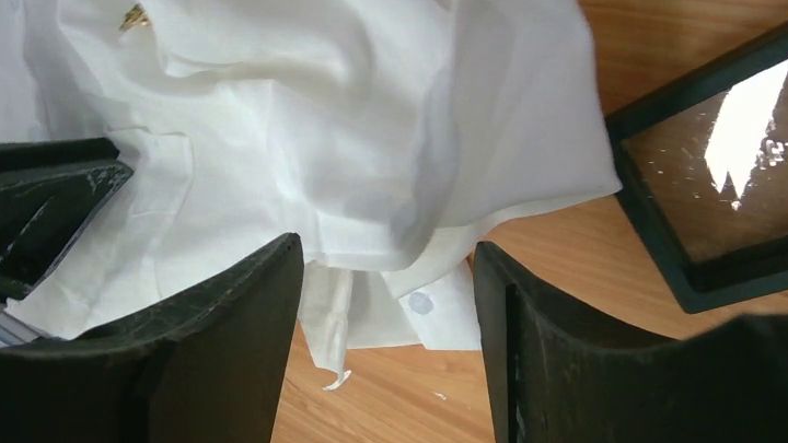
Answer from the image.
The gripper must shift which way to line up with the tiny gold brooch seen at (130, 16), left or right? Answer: It's left for the tiny gold brooch seen at (130, 16).
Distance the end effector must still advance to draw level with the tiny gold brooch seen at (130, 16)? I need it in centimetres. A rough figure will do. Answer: Something like 11 cm.
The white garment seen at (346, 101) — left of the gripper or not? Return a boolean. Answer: True
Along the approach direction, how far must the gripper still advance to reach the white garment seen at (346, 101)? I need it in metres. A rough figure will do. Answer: Roughly 0.06 m.
